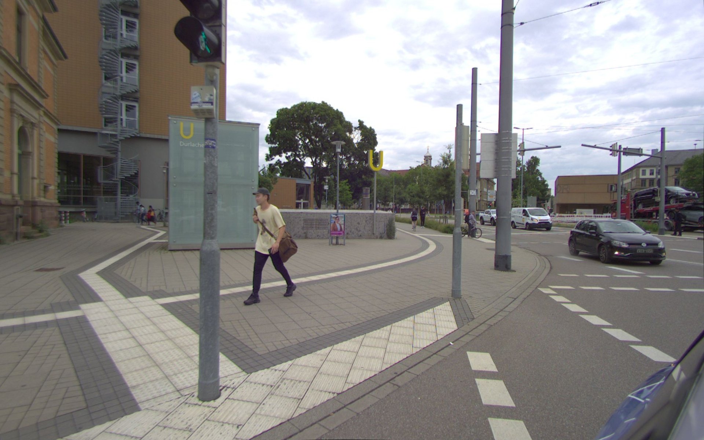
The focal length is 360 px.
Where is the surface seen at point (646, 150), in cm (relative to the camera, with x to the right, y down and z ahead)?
(2086, -440, 2539)

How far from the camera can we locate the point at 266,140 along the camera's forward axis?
223ft

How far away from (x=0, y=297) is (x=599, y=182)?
2891 inches

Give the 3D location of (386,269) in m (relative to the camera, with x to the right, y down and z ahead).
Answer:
(0.97, 1.29, 9.11)

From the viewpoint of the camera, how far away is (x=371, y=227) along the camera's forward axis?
61.4ft

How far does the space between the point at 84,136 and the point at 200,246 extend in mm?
27128

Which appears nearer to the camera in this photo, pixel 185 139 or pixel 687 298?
pixel 687 298

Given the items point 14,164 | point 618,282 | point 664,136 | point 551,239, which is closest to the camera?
point 618,282

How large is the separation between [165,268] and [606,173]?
70991 millimetres

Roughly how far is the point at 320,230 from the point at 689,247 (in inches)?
669

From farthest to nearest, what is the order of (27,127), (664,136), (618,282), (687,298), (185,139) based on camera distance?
(664,136) → (27,127) → (185,139) → (618,282) → (687,298)

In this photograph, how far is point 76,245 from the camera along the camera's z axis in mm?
13163

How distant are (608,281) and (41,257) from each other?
1449 cm

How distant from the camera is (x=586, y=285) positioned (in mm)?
7946

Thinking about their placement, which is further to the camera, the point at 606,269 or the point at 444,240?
the point at 444,240

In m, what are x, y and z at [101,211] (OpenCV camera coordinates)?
(-19.52, -0.32, 28.95)

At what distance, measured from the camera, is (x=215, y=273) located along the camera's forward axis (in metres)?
7.88

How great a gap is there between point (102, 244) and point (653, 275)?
1776 centimetres

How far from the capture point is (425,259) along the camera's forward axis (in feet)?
36.4

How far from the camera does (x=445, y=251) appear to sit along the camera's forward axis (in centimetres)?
1372

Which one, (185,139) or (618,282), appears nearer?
(618,282)

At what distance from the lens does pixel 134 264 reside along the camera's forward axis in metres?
8.85

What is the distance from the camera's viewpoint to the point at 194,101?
9.29ft
